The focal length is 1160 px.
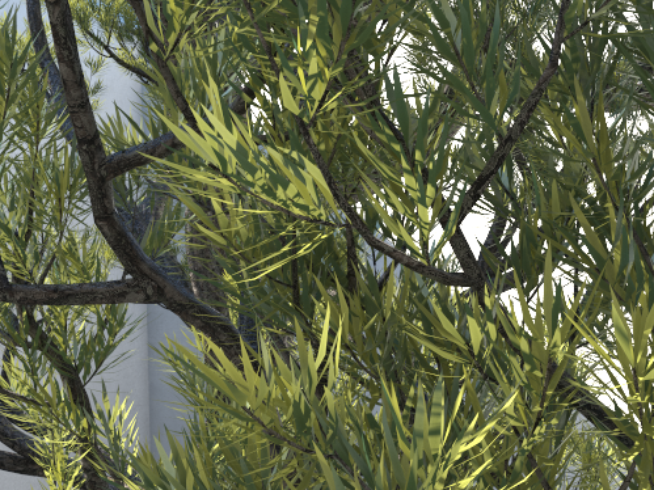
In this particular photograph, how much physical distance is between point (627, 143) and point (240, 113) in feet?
0.45

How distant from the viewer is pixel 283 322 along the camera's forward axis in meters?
0.39

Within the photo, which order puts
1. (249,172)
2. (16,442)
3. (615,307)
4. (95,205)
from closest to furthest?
1. (615,307)
2. (249,172)
3. (95,205)
4. (16,442)

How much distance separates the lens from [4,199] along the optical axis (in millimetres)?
643

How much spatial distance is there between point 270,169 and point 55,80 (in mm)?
1944

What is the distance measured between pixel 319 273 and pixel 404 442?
0.15 m

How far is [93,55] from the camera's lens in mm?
5913

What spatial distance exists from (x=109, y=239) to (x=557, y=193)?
20cm

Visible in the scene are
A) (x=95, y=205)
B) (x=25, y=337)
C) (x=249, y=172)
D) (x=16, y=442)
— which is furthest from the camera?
(x=16, y=442)

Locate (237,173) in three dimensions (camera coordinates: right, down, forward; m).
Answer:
(-0.04, -0.03, 0.54)

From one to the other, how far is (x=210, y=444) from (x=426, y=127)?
298mm

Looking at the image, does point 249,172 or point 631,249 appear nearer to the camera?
point 249,172

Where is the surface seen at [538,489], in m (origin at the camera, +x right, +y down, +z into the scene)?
(0.06, 0.07, 0.31)

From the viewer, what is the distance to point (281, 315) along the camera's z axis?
39 centimetres

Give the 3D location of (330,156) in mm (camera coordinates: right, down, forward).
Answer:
(1, -27, 352)

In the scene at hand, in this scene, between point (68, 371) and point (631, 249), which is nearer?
point (631, 249)

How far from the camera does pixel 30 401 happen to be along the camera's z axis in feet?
1.88

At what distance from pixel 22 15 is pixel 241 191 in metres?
5.52

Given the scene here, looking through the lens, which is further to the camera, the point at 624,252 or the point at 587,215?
the point at 587,215

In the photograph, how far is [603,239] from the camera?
1.21 ft

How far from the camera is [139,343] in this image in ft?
20.0

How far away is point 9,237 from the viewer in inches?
21.1

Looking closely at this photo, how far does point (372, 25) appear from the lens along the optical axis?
0.24m
